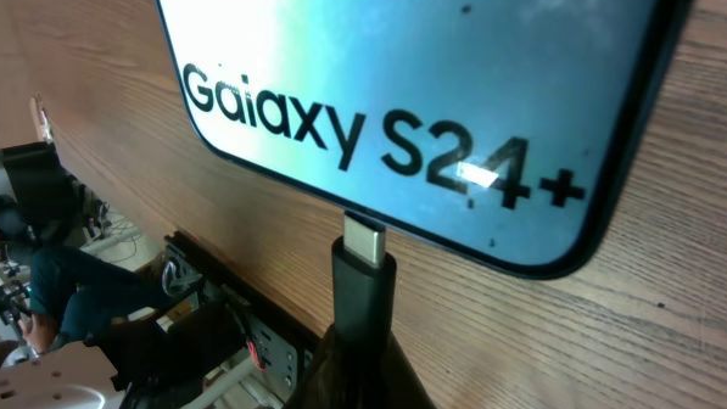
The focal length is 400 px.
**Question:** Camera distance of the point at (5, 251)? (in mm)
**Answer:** approx. 2692 millimetres

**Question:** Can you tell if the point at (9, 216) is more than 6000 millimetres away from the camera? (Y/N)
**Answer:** N

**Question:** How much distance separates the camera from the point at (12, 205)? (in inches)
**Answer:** approx. 116.8 inches

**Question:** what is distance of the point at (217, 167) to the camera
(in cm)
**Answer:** approx. 40.6 centimetres

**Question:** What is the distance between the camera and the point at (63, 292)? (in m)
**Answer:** approx. 1.715 metres

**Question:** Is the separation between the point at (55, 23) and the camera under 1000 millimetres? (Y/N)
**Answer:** Y

